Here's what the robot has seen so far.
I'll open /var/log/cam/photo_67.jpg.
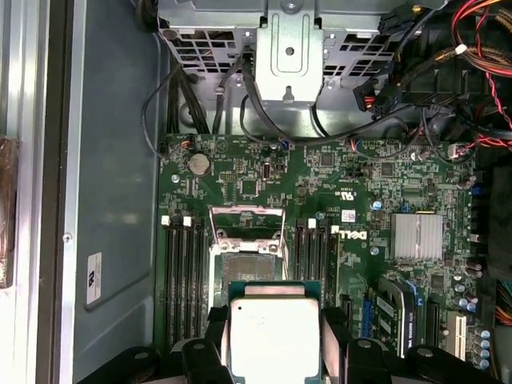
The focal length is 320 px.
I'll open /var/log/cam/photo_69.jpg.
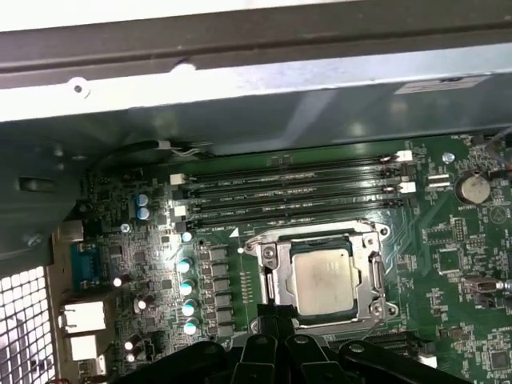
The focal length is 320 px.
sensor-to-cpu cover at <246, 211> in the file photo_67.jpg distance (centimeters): 30.7
